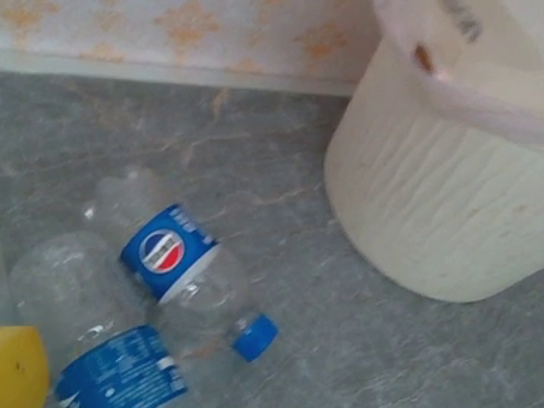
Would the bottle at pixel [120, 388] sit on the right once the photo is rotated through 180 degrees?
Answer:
yes
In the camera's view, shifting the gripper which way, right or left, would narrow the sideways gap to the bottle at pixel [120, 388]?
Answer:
left
